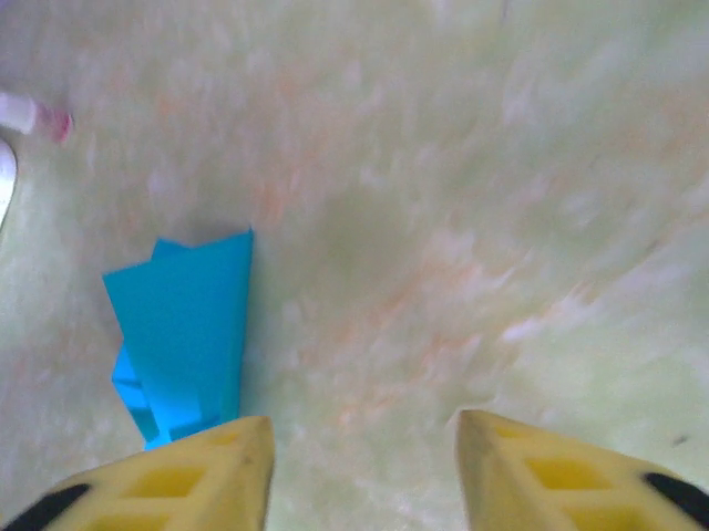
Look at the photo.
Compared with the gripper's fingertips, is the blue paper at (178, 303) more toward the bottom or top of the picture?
The blue paper at (178, 303) is nearer the top of the picture than the gripper's fingertips.
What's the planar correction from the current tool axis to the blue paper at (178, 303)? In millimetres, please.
The gripper should go 102 millimeters left and 48 millimeters down.
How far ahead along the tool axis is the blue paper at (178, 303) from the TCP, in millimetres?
Still 141 millimeters.
